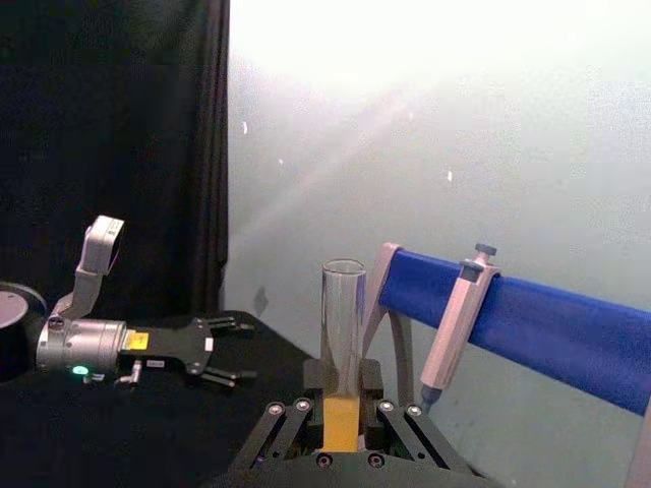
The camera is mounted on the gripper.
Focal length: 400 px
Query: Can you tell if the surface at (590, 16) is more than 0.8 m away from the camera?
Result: no
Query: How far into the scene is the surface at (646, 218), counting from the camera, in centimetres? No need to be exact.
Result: 36 cm from the camera.
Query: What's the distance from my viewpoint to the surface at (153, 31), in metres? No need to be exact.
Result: It's roughly 0.96 m from the lens.
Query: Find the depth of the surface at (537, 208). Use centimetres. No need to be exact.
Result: Somewhere near 44 cm.
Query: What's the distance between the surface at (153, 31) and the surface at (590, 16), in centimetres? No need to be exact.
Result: Roughly 93 cm in a straight line.
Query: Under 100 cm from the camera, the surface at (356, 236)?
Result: yes
